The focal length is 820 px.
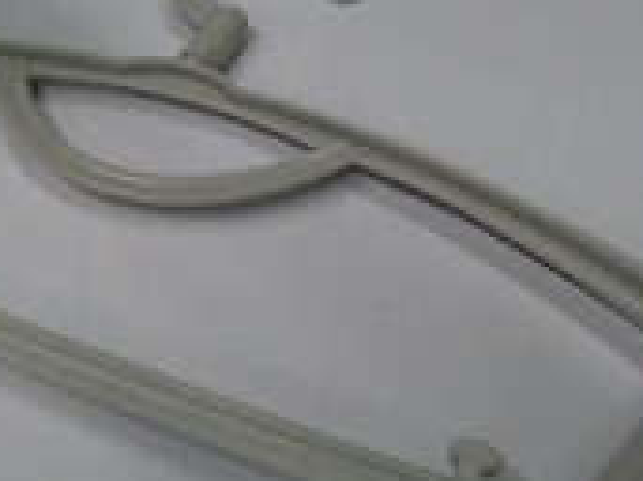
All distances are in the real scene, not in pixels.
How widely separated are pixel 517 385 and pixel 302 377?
48mm

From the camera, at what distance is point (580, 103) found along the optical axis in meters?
0.24

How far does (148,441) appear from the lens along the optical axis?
0.588 feet

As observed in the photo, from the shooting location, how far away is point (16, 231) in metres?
0.22

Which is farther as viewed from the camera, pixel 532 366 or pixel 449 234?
pixel 449 234

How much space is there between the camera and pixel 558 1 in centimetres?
27.4

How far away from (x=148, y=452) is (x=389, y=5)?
171mm

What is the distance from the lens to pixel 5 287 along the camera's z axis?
0.683ft

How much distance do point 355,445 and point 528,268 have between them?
2.53 inches

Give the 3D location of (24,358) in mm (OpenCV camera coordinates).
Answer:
(-73, 29, 193)

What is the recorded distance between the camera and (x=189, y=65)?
0.830 ft

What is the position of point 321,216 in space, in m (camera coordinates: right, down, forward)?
(-0.001, -0.006, 0.220)

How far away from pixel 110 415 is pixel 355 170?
9.5 cm

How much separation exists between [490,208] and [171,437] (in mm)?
101

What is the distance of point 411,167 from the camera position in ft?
0.75

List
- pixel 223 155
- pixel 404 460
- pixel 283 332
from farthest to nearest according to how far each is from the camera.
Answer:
pixel 223 155 > pixel 283 332 > pixel 404 460

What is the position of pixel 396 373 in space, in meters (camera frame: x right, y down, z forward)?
(0.017, 0.031, 0.189)

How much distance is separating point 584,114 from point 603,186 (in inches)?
1.08

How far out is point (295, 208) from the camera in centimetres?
22.2

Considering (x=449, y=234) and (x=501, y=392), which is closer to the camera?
(x=501, y=392)

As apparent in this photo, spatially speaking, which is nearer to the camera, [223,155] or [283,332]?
[283,332]

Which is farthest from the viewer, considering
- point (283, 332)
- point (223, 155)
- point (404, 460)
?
point (223, 155)

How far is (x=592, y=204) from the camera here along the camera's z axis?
0.22 meters
